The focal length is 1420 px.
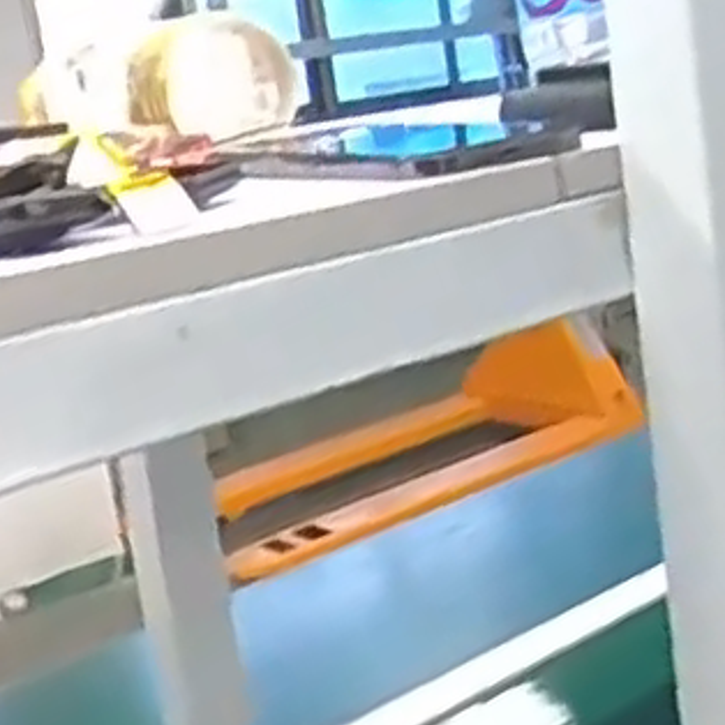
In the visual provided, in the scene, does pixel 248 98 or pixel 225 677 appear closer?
pixel 248 98

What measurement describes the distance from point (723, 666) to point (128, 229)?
0.898 ft

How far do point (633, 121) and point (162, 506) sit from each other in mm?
448

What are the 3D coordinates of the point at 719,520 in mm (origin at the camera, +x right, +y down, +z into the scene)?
(128, 57, 503)

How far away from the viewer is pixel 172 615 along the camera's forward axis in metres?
0.85

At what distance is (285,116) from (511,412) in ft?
7.30

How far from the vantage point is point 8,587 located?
2785 millimetres

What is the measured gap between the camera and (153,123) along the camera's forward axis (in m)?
0.62

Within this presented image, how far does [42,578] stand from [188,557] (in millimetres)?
2006

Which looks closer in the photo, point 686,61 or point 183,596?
point 686,61

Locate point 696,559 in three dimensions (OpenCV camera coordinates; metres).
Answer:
(0.122, 0.072, 0.514)

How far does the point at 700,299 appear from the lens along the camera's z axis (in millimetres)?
482

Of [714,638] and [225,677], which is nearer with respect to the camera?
[714,638]

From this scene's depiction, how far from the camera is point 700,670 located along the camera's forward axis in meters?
0.53

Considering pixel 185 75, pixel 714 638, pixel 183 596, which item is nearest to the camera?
pixel 714 638

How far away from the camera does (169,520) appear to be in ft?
2.77

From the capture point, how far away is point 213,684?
33.79 inches

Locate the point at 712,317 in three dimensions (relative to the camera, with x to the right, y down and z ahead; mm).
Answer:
(121, -15, 481)

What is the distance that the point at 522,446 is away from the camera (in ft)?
9.27

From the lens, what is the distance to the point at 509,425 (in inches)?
112.25

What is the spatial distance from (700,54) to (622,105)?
38mm

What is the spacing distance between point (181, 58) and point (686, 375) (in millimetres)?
275

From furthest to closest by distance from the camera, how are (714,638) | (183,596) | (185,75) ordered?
(183,596), (185,75), (714,638)
